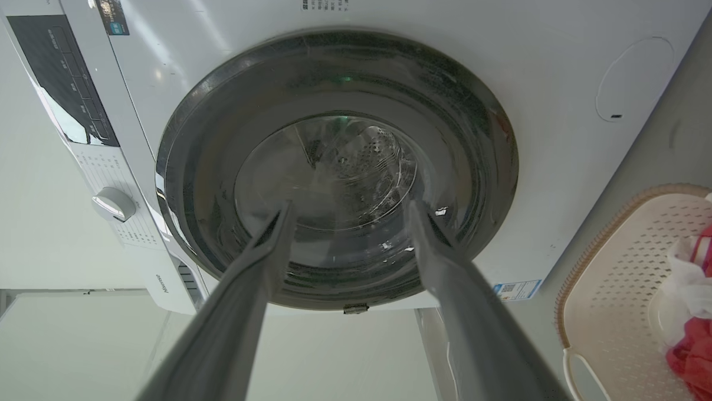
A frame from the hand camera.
In camera coordinates, the basket at (616, 277) has a depth of 41.1 cm.
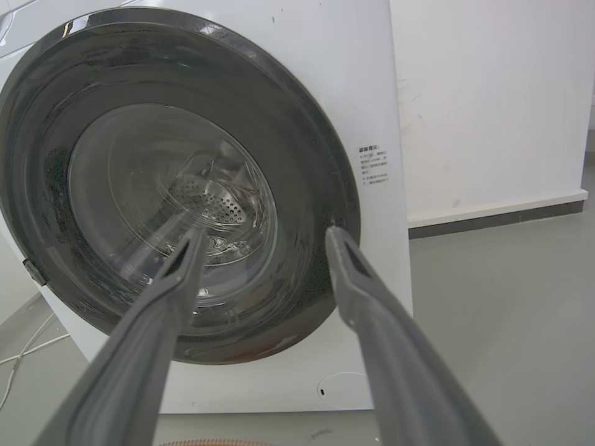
In camera coordinates, the spot at pixel (385, 118) has a depth of 33.9 cm.
